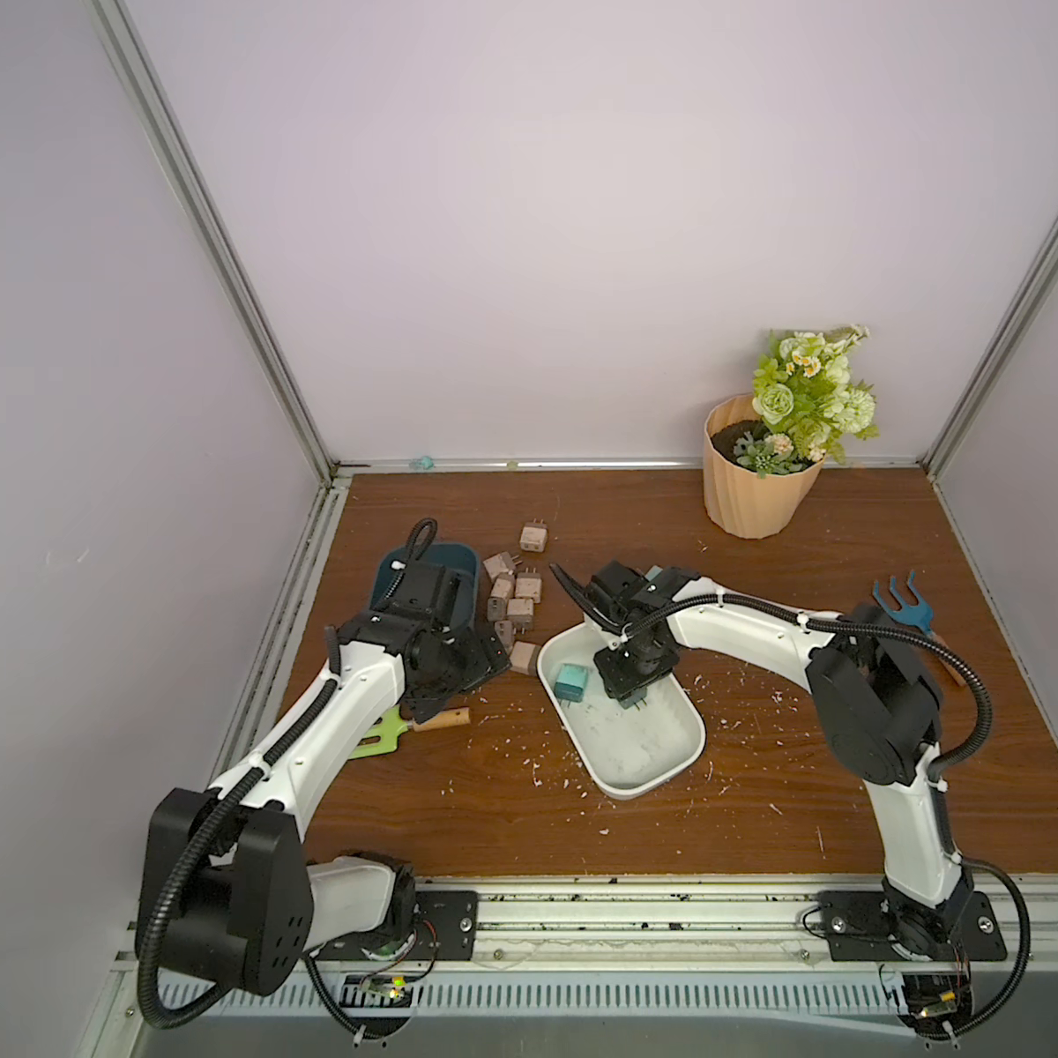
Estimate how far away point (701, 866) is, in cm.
79.1
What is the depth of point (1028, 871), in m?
0.80
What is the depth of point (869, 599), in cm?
104.2
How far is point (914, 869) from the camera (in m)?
0.62
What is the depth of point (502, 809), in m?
0.84
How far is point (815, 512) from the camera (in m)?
1.13
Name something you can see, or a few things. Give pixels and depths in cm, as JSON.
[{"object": "brown plug far single", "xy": [532, 535], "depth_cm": 110.8}, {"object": "peach ribbed flower pot", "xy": [741, 501], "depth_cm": 103.4}, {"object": "green artificial flower plant", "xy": [808, 404], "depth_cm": 93.4}]
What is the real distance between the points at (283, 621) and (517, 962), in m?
0.64
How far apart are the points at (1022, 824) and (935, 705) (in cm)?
44.8
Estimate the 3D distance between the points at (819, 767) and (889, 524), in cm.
47.2
